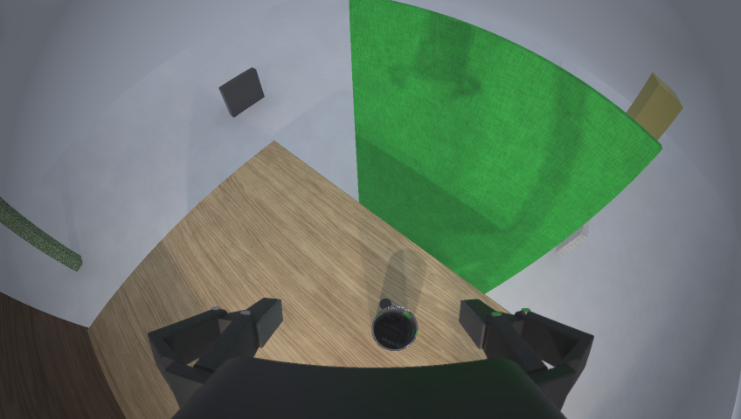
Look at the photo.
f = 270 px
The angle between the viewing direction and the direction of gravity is 30 deg.
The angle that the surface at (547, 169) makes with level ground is 90 deg.
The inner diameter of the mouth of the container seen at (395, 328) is 2.6 inches.
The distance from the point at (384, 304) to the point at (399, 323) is 1.8 inches.
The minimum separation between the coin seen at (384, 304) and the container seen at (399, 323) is 0.4 inches.
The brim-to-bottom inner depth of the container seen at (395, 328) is 3.3 inches.
